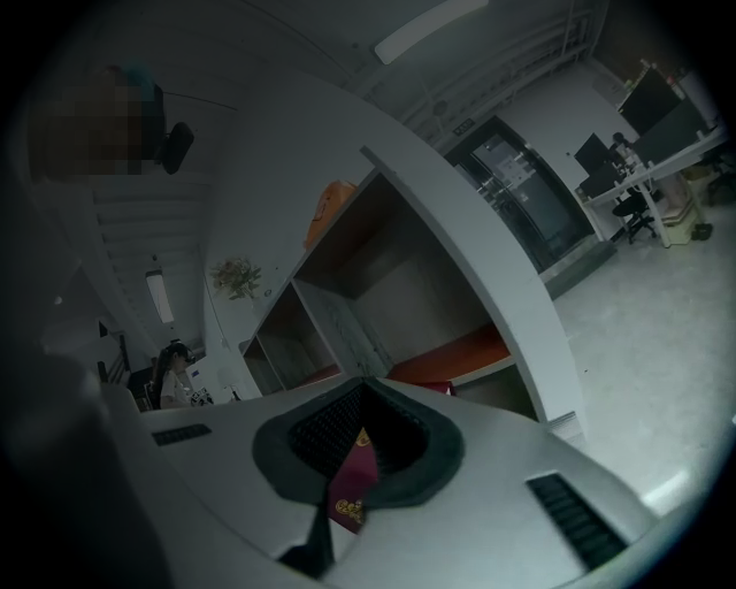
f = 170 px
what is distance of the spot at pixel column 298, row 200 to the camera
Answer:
47.8 cm
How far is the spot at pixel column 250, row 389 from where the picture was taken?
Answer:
124.4 cm
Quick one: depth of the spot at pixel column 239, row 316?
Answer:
97.2 cm
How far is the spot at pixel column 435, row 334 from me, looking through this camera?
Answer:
33.0 cm
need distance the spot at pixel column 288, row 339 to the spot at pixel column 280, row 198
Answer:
49.6 cm
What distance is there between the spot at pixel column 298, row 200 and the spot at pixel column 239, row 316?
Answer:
90.7 cm
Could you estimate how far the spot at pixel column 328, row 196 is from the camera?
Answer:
29.7 cm
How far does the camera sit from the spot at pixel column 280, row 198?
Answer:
52.8 cm
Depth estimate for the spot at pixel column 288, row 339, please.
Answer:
56.0 cm
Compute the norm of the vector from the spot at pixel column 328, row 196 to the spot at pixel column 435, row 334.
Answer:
33.9 cm
